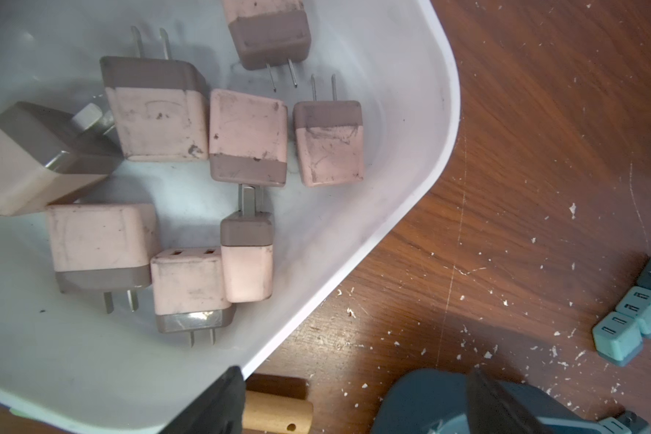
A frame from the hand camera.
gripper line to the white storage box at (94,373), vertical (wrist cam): 1.3in down
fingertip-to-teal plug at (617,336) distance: 14.4in
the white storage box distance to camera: 5.0in
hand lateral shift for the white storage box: 5.2in to the left
